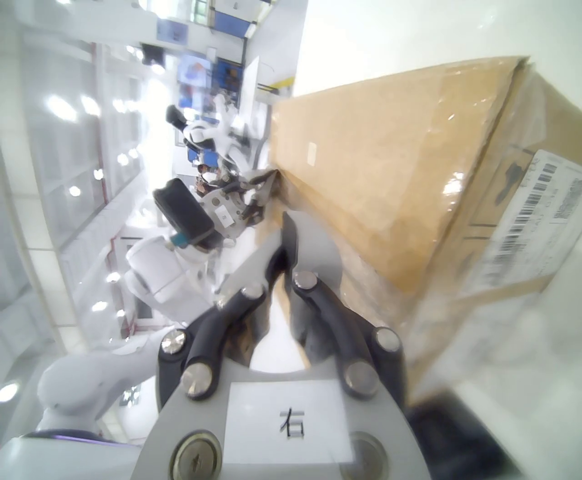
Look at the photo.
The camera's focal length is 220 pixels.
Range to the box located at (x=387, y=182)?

11.0cm

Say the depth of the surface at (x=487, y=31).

18.6cm

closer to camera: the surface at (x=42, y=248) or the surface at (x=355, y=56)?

The surface at (x=355, y=56)

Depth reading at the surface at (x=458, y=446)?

21.0cm

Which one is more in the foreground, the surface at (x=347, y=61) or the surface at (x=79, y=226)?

The surface at (x=347, y=61)

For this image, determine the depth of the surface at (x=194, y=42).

488.6cm

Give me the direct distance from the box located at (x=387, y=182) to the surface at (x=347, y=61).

43.3cm

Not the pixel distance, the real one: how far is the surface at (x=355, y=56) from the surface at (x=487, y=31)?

24.3cm

